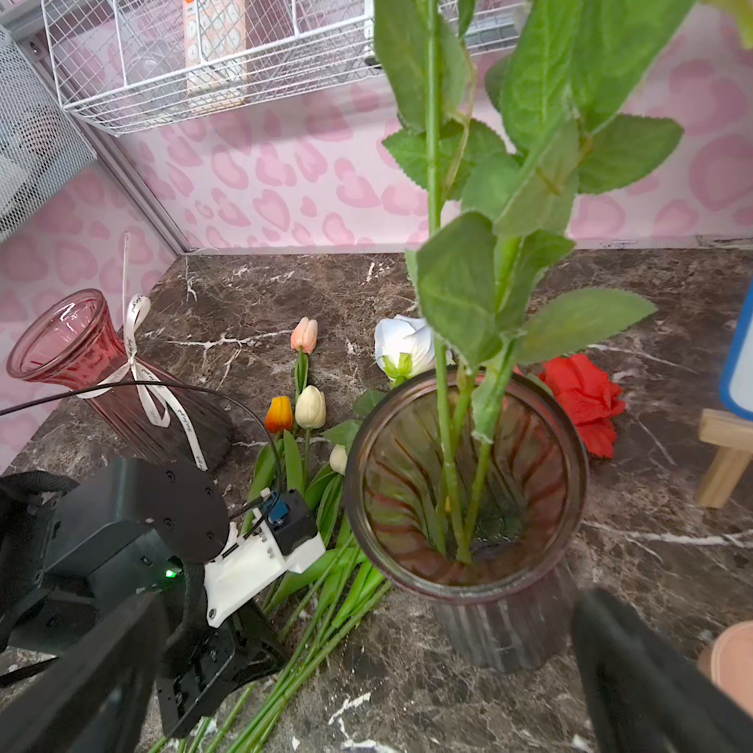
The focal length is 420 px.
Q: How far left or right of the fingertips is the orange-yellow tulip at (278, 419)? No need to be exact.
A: 98 mm to the left
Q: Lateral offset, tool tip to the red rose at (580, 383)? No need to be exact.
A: 182 mm to the right
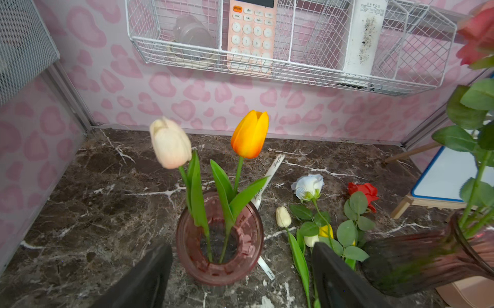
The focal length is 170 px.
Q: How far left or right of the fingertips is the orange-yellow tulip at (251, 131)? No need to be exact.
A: 9 mm to the right
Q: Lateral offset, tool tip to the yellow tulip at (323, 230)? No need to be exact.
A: 196 mm to the right
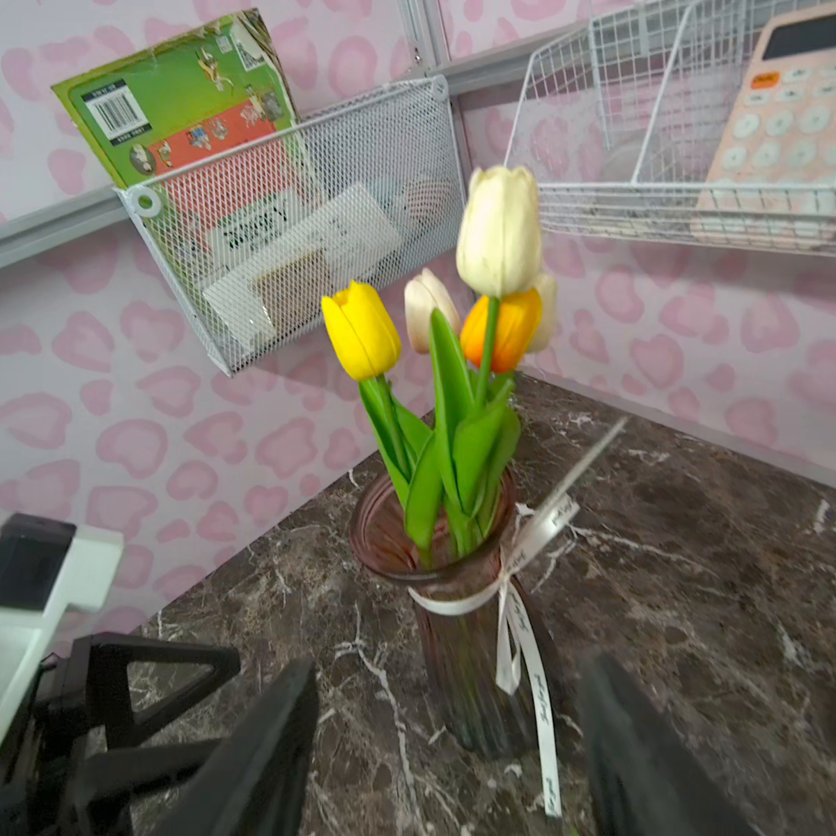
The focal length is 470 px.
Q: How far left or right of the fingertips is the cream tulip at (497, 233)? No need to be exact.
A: 20 mm to the right
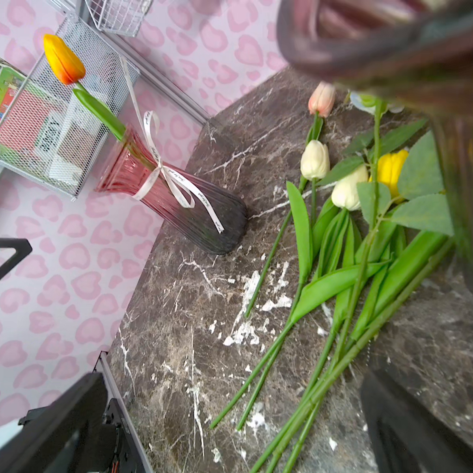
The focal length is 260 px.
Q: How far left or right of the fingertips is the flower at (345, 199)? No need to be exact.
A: 118 mm to the right
